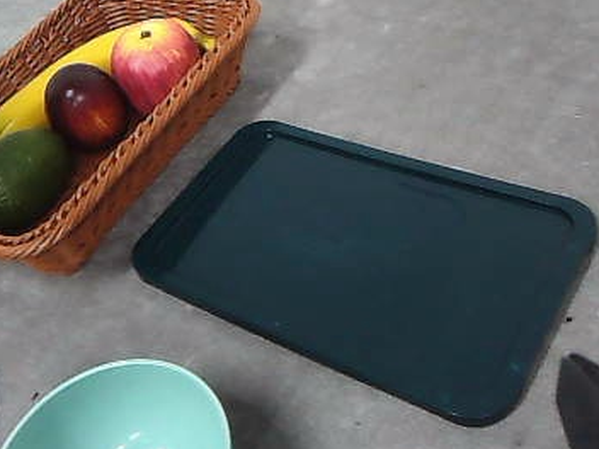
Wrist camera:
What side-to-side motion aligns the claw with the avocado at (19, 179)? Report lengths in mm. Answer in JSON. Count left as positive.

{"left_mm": 178}

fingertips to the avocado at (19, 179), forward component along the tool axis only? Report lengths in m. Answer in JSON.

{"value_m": 0.398}

